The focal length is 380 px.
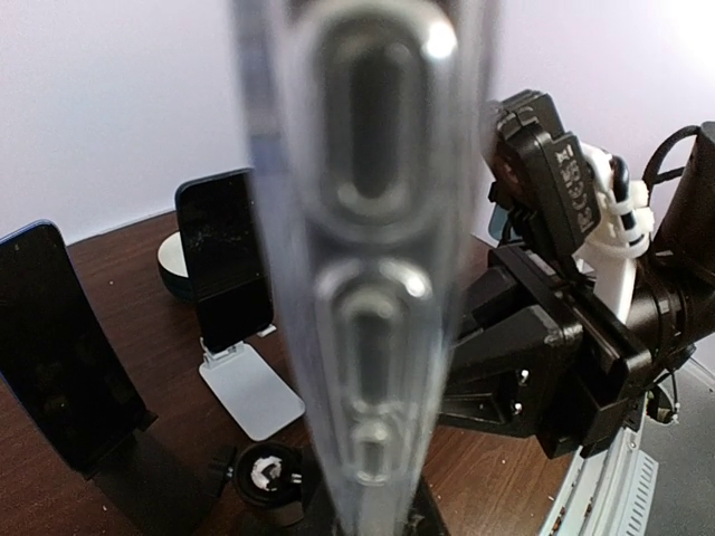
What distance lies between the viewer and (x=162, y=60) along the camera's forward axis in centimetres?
46.7

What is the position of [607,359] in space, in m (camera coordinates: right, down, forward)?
(0.090, 0.030, 0.118)

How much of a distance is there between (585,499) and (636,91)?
0.628 meters

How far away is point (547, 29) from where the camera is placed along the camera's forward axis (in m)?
0.533

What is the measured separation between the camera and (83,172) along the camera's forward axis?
45.9 cm

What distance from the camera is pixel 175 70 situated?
0.494 meters

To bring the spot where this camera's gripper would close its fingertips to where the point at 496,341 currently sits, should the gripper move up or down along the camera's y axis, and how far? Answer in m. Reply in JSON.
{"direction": "up", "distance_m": 0.030}

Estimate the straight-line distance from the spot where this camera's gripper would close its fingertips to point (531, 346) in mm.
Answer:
73

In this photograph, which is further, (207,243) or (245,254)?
(245,254)

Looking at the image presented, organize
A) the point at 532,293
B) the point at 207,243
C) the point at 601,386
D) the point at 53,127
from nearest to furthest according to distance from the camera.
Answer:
the point at 601,386 → the point at 532,293 → the point at 207,243 → the point at 53,127

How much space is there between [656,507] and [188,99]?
0.904 meters

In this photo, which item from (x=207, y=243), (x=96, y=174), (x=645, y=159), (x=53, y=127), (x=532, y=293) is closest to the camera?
(x=532, y=293)

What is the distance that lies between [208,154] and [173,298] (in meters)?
0.329

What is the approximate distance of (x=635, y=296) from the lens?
138 mm

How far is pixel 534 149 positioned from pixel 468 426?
0.381 feet

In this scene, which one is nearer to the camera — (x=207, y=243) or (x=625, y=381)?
(x=625, y=381)

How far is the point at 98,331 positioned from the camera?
7.36 inches

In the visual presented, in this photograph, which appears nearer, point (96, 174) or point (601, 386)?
point (601, 386)

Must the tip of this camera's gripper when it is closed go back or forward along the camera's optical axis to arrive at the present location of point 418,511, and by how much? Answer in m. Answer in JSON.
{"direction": "back", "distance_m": 0.028}

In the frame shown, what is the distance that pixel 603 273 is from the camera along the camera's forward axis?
0.422ft

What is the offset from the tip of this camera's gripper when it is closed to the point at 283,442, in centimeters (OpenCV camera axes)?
(-7.9, 10.0, 23.0)

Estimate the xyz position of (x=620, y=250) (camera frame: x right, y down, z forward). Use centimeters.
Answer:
(9.0, -1.0, 11.2)

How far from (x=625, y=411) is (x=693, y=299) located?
0.074 metres

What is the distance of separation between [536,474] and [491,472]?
5.7 centimetres

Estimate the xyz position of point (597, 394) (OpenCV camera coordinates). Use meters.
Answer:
(0.089, 0.044, 0.121)

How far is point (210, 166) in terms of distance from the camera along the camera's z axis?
25.64 inches

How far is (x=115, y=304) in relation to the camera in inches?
15.84
